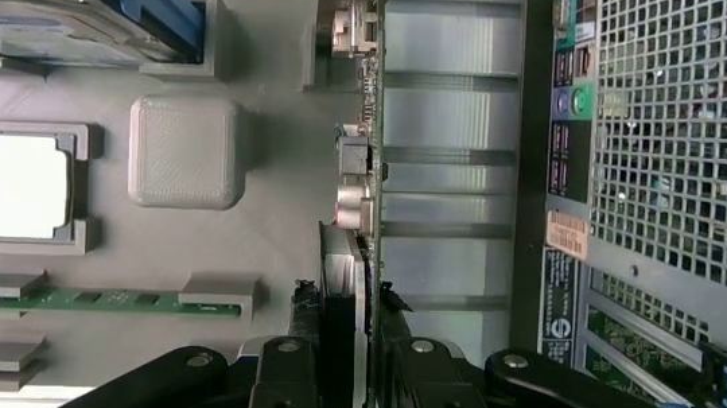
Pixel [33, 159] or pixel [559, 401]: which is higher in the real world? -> pixel [559, 401]
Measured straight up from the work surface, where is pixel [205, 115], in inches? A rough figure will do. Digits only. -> 6
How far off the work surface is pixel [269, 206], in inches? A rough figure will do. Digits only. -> 0
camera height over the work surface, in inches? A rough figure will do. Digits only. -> 11
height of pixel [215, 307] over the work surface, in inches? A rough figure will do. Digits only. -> 1
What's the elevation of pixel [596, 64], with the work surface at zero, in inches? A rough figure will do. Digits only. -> 2
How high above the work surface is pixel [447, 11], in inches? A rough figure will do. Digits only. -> 0
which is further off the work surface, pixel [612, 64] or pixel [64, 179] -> pixel [612, 64]
